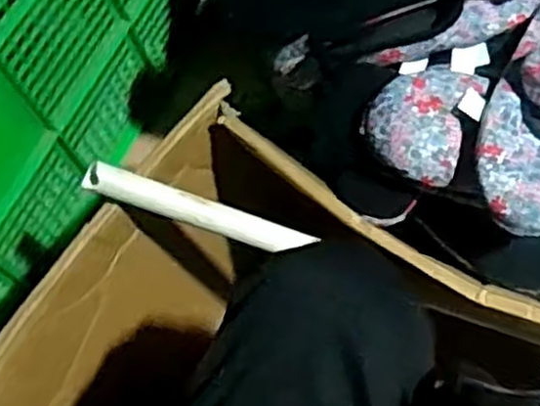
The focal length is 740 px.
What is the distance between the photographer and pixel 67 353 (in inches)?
27.25

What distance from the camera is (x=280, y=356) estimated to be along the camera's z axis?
42.7 centimetres

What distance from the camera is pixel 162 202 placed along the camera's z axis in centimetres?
64.4

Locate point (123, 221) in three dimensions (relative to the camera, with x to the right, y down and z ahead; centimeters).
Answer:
(-11.6, 1.2, 68.1)

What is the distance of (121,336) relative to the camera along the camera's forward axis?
74.5 centimetres

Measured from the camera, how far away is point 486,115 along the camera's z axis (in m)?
0.579

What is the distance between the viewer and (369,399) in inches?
16.19

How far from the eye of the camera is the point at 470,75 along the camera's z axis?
62.6 centimetres

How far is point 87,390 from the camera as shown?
735 millimetres

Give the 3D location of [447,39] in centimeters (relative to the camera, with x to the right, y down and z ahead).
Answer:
(15.9, -14.5, 63.5)

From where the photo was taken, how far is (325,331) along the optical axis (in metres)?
0.424

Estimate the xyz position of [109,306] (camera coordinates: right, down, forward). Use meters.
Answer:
(-0.131, 0.086, 0.717)
